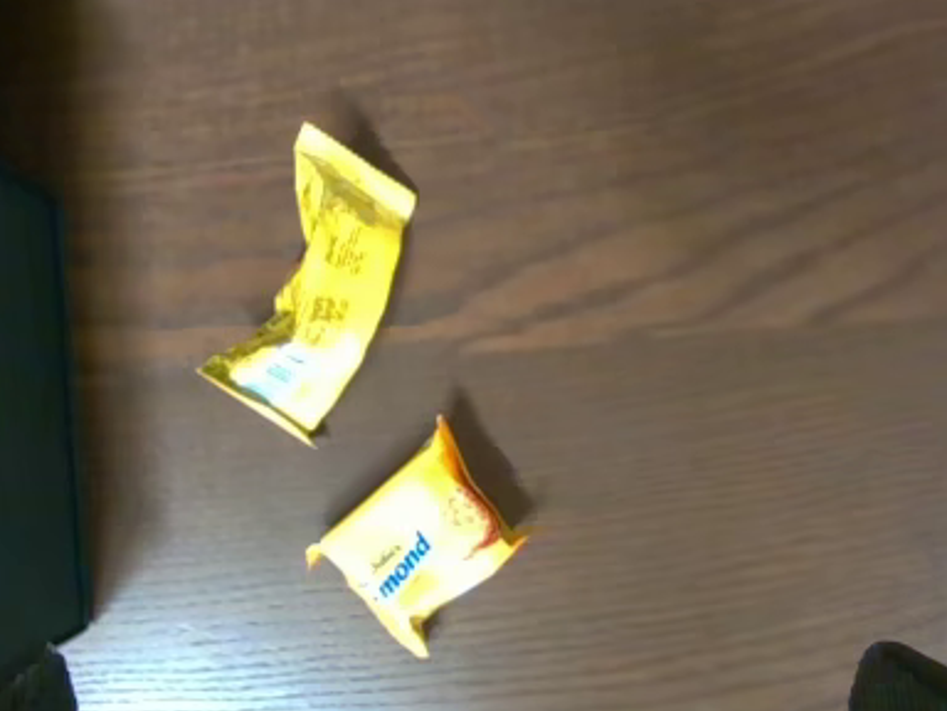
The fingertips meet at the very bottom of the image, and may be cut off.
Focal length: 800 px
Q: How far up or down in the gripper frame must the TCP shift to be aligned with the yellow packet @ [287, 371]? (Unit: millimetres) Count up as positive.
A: -37
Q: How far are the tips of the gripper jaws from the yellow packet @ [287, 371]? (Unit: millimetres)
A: 215
